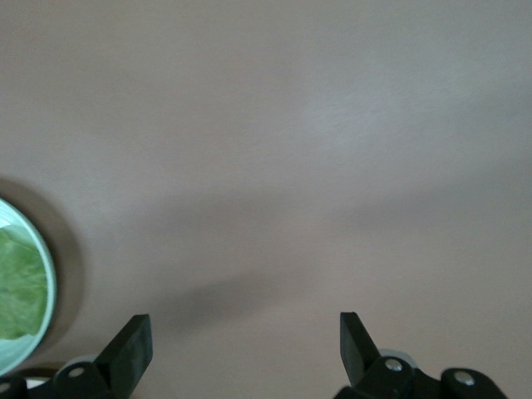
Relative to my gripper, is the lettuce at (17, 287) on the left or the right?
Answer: Left
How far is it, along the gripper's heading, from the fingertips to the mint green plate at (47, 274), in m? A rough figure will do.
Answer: 0.14 m
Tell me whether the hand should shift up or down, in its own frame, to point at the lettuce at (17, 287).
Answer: Down
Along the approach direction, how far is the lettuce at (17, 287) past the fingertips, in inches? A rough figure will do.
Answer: 6 in
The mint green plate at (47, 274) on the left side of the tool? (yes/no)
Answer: Yes
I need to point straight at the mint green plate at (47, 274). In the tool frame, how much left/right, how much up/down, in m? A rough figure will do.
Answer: Left 0.20 m, down 0.03 m
